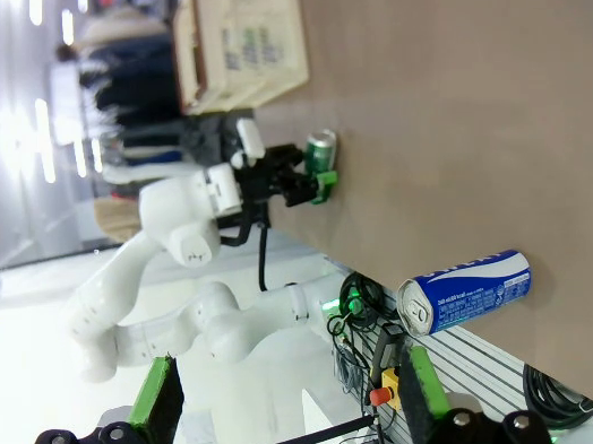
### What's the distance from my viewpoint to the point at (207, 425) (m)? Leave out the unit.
1.87

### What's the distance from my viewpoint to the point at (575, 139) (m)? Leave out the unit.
0.28

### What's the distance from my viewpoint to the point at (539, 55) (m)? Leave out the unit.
0.29

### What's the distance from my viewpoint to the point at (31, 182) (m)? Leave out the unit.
2.48

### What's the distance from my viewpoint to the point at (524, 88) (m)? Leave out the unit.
0.32

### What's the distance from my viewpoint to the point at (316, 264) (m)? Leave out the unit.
1.82

